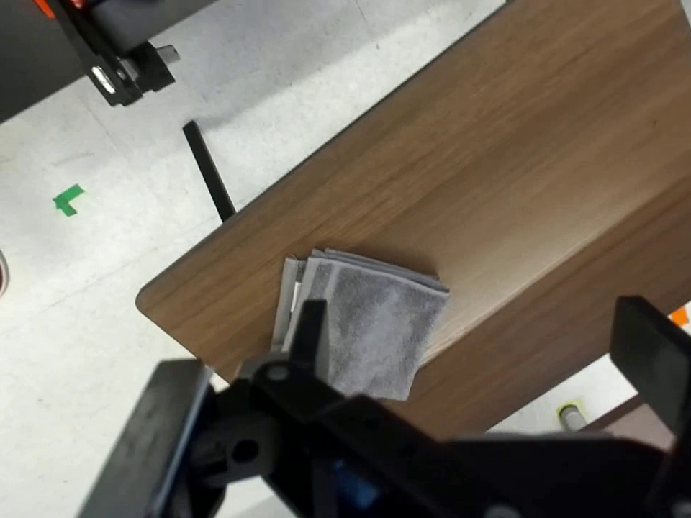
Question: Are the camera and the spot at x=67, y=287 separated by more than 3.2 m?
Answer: No

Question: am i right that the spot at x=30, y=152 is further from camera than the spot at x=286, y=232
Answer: Yes

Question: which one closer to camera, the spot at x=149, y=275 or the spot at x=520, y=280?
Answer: The spot at x=520, y=280

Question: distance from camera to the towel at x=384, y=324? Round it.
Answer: 0.60 m

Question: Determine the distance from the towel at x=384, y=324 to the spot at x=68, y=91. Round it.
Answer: 0.95 m

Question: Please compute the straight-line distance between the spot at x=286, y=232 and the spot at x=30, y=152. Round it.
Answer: 0.92 m

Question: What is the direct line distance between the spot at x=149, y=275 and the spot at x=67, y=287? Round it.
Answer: 0.19 m

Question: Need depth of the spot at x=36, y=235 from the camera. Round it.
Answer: 1.31 m

